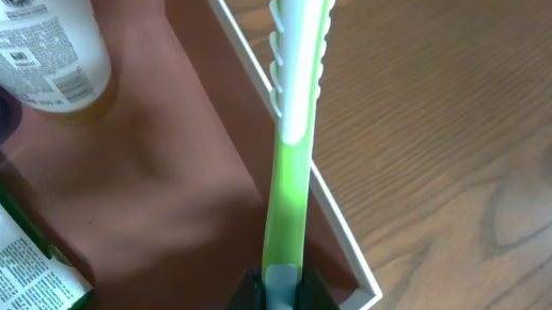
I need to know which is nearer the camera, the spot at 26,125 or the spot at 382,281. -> The spot at 26,125 is closer to the camera.
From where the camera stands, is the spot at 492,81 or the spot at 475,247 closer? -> The spot at 475,247 is in front.
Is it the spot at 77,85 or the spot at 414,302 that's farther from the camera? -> The spot at 414,302 sits farther back.
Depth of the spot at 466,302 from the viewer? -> 24.3 cm, roughly.
